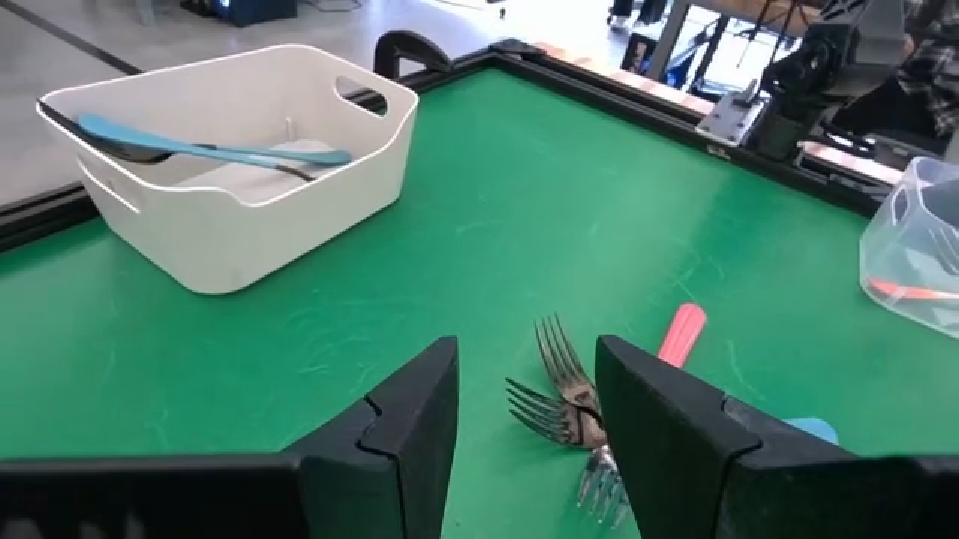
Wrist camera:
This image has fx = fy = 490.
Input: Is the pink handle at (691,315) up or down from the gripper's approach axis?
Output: Down
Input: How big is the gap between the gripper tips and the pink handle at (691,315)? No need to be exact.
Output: About 26 cm
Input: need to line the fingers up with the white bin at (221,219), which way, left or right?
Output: Left
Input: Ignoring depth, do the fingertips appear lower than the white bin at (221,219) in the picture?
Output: Yes
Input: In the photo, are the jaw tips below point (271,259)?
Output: Yes
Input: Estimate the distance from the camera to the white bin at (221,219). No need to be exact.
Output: About 26 cm
